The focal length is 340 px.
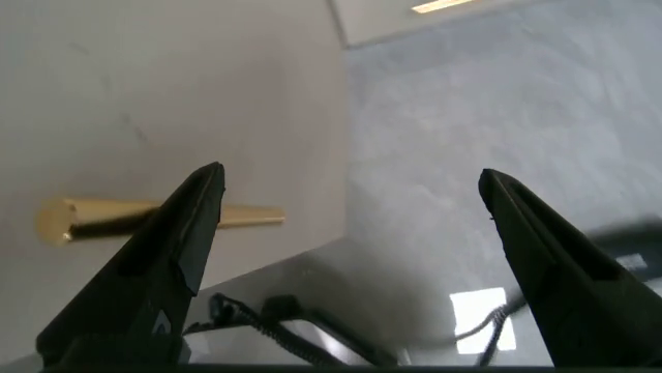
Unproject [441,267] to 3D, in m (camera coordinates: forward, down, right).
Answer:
(0.742, 0.182, 0.247)

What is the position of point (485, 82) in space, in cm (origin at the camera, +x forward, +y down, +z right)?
(76.2, -23.3, 35.5)

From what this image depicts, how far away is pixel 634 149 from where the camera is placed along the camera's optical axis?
2.256 ft

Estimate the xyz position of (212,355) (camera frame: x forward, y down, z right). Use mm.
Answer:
(569, 289, -197)

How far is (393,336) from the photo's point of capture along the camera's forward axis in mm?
754

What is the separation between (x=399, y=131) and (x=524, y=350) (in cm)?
53.9

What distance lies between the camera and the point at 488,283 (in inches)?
28.49

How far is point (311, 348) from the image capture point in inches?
20.53

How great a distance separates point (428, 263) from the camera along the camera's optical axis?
0.748 metres

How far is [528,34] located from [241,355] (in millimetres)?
879

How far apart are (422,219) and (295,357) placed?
0.400 meters

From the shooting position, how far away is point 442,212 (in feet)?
2.469

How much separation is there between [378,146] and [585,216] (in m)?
0.454

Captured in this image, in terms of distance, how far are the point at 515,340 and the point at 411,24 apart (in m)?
0.695

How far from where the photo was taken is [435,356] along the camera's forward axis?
73.1 cm

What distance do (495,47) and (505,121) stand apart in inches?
6.91

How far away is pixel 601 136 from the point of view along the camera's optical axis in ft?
2.306

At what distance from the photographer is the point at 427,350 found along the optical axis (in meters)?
0.736
